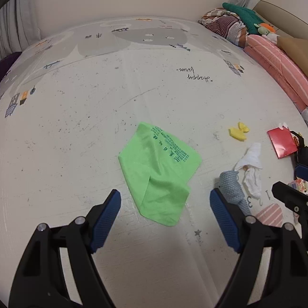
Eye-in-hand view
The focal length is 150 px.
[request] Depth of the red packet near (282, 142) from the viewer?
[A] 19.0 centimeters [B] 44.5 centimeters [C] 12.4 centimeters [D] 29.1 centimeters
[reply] D
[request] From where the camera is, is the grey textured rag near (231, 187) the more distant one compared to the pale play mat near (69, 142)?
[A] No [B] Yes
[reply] A
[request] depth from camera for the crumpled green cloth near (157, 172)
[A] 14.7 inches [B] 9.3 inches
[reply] B
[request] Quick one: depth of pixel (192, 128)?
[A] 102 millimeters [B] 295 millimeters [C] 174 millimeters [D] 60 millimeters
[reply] B
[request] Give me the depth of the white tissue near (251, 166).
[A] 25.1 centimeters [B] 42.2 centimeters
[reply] A
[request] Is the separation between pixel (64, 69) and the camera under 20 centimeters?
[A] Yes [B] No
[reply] B
